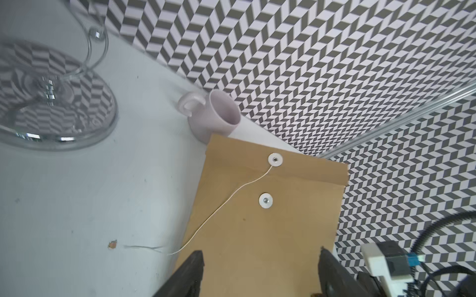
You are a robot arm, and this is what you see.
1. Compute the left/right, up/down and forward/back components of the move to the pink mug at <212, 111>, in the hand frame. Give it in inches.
Left: 3.4 inches, up: 0.5 inches, forward: 11.8 inches.
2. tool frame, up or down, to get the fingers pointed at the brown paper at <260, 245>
Down.
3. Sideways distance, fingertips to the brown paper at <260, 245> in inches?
Right: 0.5 inches.
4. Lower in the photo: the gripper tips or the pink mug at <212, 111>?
The gripper tips.
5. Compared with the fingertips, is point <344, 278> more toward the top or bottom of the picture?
Bottom.
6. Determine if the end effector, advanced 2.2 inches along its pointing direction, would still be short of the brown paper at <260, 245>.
Yep.
